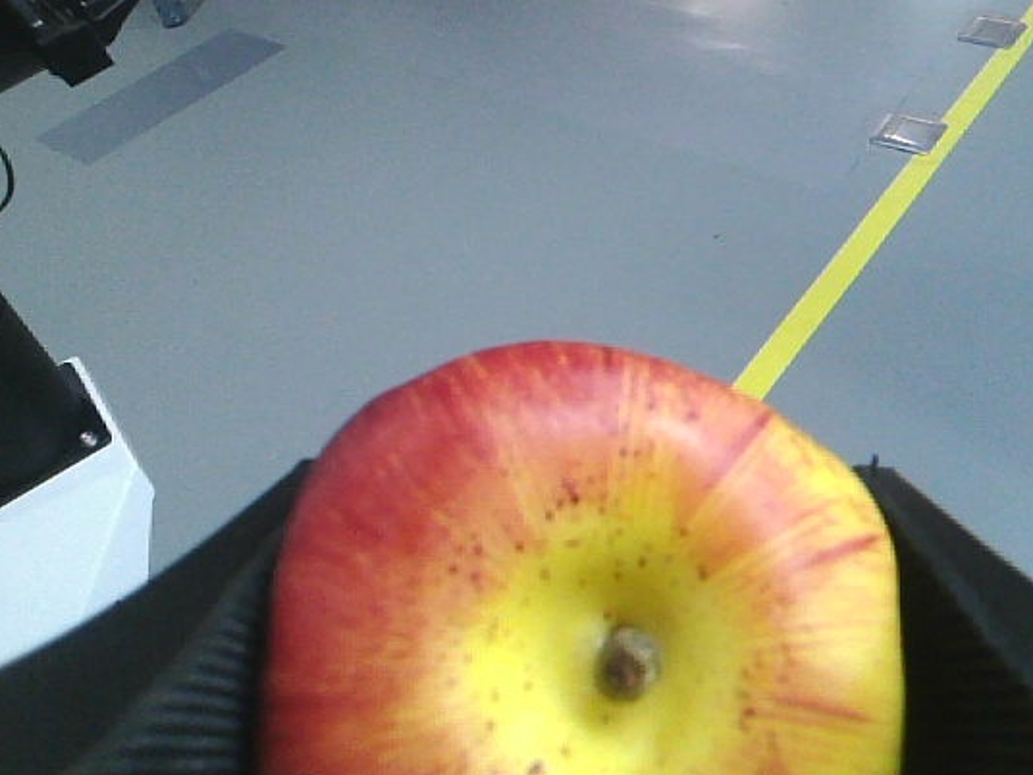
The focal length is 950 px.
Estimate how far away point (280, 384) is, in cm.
166.2
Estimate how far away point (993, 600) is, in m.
0.087
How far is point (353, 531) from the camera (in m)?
0.091
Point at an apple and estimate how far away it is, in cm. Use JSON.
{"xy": [571, 565], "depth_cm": 9.2}
